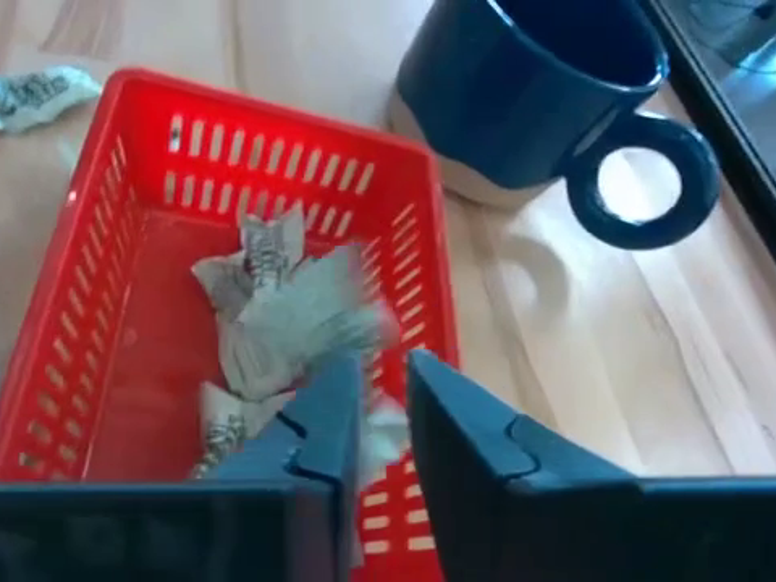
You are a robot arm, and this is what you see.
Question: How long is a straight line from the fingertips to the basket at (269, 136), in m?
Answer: roughly 0.109 m

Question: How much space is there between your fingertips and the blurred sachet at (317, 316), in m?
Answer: roughly 0.078 m

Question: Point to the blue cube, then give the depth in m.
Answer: no blue cube visible

